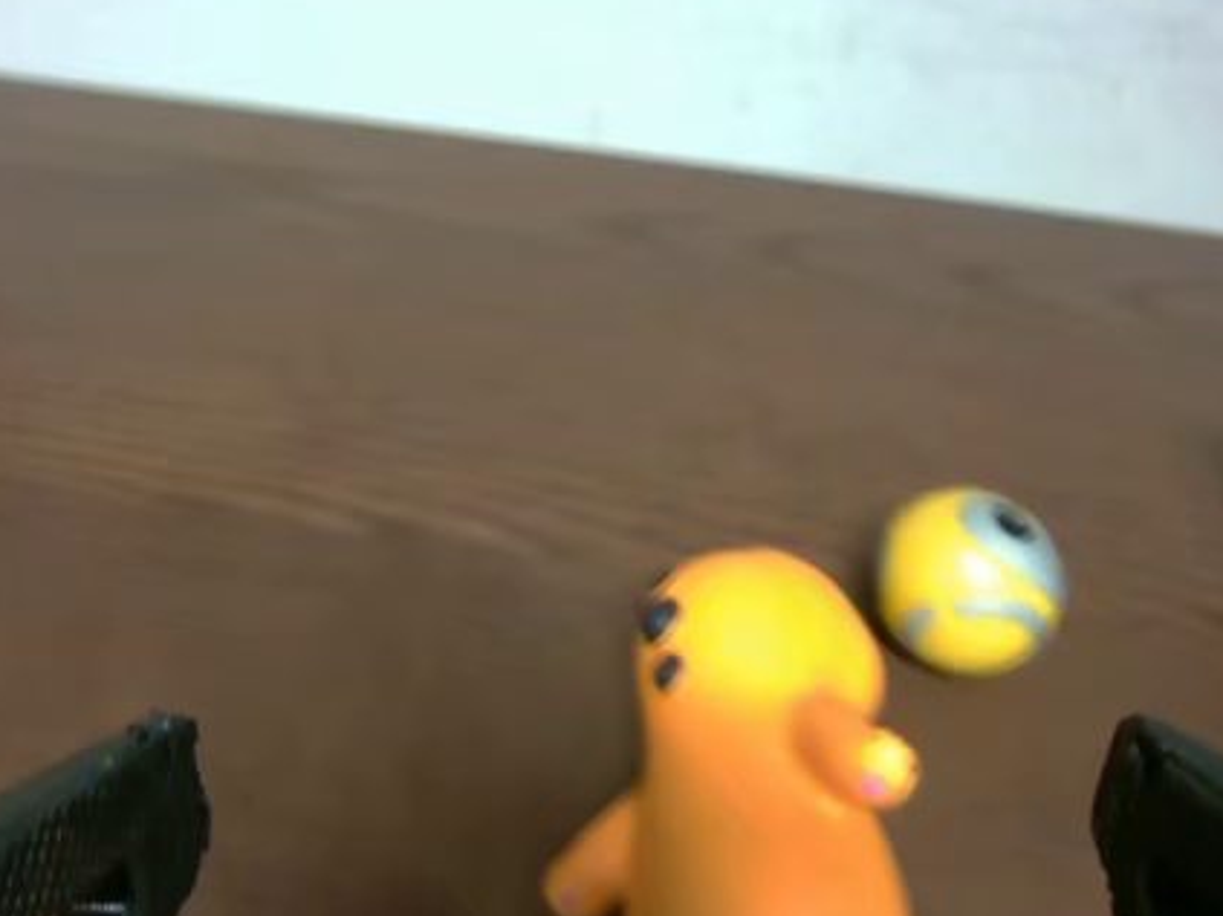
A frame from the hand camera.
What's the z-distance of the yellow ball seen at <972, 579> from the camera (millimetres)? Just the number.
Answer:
275
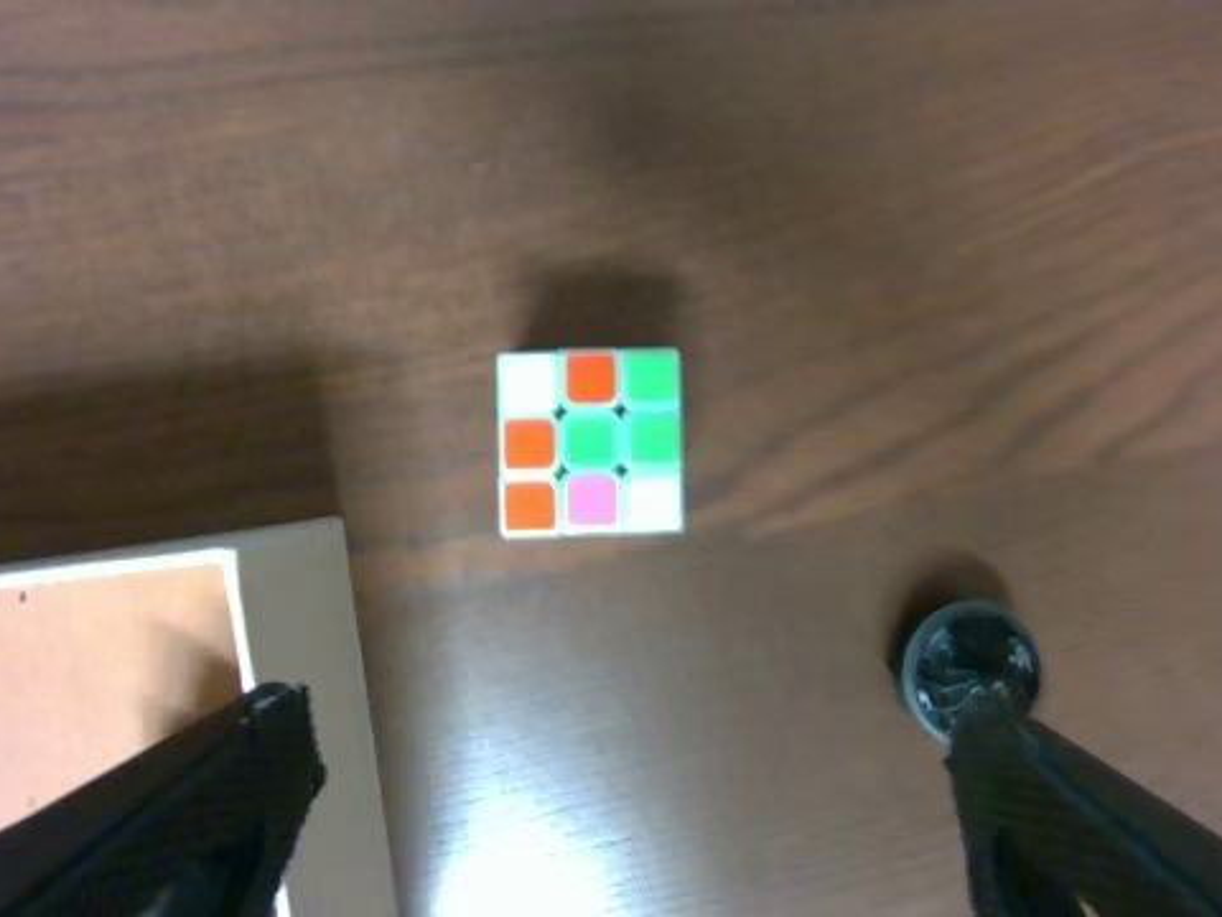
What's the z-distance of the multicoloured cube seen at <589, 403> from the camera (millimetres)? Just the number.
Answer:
251
